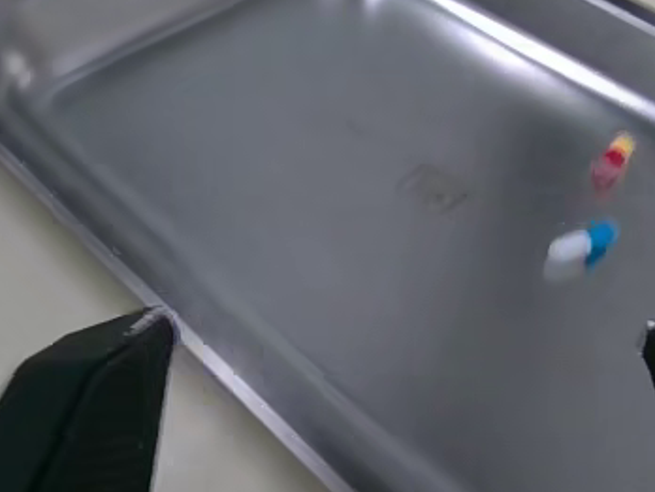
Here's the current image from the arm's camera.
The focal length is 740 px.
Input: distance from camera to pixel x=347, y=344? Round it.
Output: About 20 cm
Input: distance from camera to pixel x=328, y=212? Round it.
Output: About 23 cm
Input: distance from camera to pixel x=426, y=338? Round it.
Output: About 20 cm
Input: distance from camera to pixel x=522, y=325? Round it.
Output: About 20 cm
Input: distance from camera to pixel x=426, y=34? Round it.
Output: About 29 cm
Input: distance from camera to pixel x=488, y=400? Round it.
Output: About 19 cm
